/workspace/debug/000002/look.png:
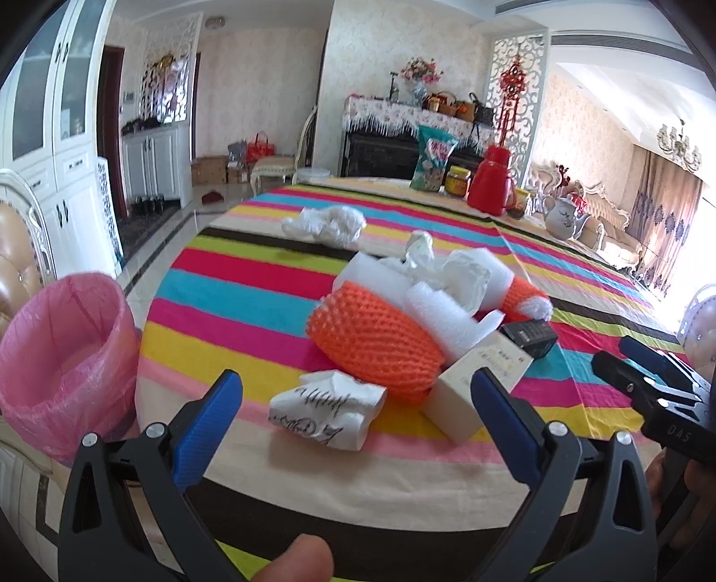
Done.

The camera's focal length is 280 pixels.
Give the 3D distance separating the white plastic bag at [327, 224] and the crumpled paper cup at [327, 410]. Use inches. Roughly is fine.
Around 13 inches

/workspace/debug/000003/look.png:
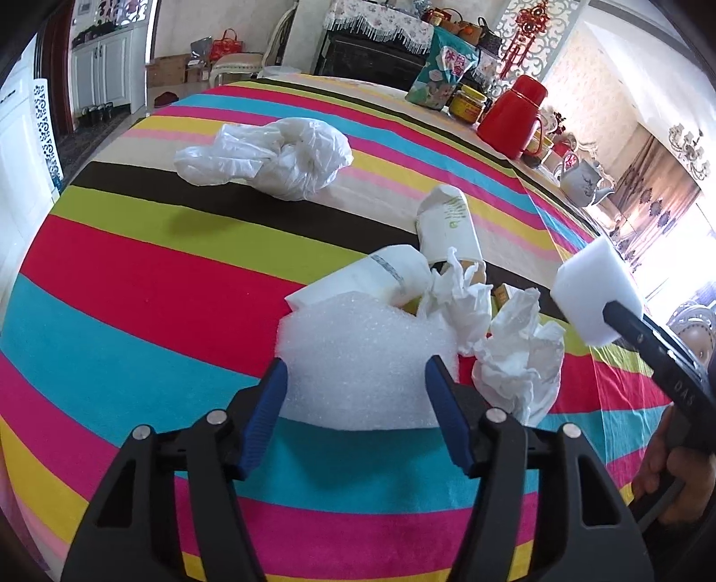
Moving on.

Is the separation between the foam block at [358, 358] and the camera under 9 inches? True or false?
True

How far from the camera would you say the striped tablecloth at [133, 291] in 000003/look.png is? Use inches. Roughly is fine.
Around 5 inches

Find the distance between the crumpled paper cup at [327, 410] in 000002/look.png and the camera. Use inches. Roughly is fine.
Around 7 inches

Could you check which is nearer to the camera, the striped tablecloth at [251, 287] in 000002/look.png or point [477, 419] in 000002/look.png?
Point [477, 419] in 000002/look.png

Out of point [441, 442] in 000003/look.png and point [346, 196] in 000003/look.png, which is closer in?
Point [441, 442] in 000003/look.png

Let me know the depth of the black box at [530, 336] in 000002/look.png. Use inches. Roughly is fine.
Around 11 inches

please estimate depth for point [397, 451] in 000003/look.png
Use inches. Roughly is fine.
Around 5 inches

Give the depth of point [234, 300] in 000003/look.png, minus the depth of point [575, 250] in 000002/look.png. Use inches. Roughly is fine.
-23 inches

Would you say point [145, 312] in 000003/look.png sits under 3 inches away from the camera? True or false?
False

